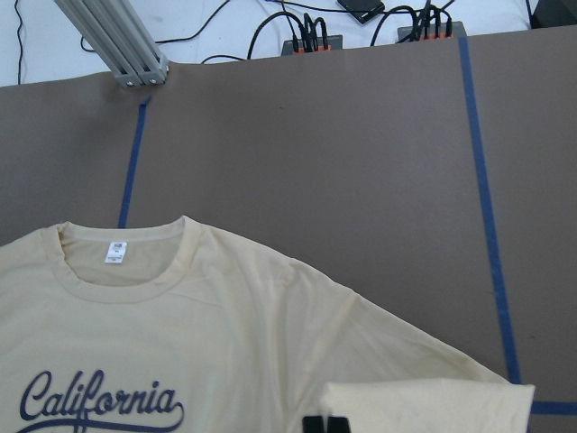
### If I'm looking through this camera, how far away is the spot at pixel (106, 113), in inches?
Approx. 21.8in

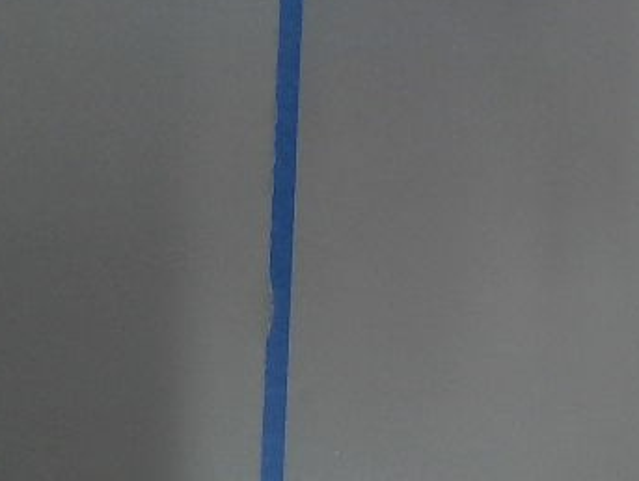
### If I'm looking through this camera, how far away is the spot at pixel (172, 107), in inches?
Approx. 14.7in

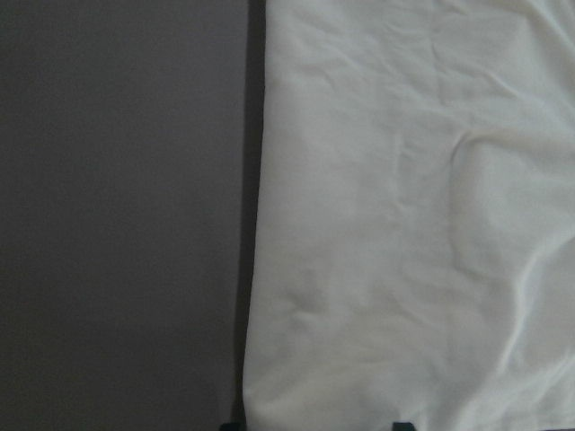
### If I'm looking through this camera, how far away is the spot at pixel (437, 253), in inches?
Approx. 7.2in

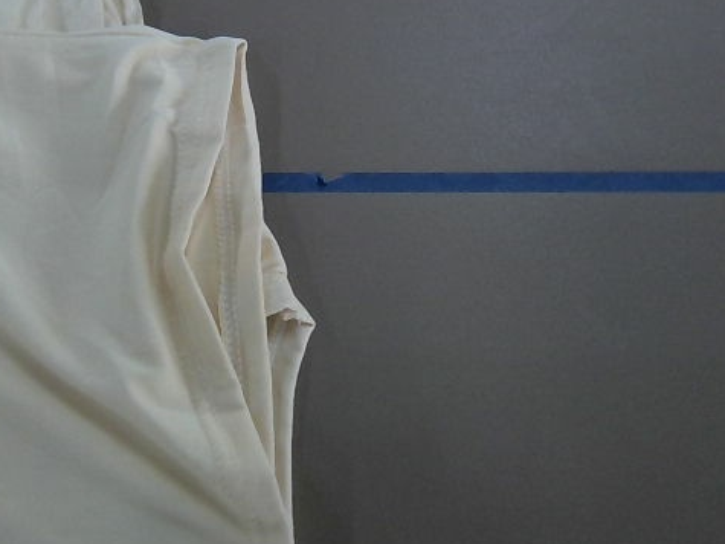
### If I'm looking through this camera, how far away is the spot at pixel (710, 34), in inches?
Approx. 13.7in

